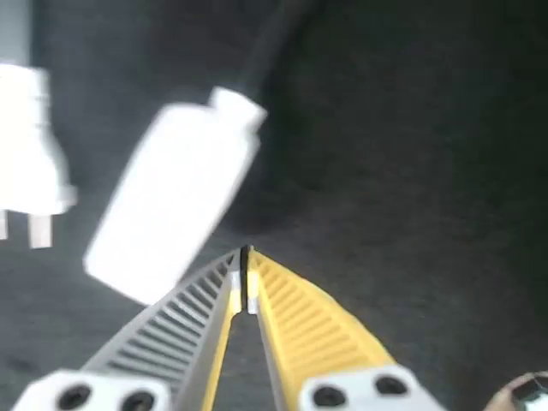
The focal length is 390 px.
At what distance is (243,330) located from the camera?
0.498ft

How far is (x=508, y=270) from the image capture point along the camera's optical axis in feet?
0.466

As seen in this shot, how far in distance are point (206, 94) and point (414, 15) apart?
59 millimetres

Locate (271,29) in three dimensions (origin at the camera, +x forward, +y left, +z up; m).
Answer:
(0.103, -0.002, 0.045)

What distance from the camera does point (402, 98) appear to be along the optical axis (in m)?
0.113

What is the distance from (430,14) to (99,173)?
0.105 meters

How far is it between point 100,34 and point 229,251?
0.076 meters

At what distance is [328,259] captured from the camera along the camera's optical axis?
0.137 metres

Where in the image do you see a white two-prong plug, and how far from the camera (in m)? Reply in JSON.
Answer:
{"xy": [30, 171], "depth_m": 0.109}

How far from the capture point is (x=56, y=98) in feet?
0.361

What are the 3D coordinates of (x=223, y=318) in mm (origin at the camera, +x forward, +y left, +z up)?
(105, 11, -32)

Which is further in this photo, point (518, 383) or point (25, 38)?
point (518, 383)

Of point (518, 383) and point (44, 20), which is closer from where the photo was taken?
point (44, 20)

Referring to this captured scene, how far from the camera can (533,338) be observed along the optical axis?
0.158 metres

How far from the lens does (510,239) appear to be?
13.6 centimetres

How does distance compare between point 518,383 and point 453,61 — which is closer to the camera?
point 453,61

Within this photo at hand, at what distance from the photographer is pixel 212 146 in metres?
0.099
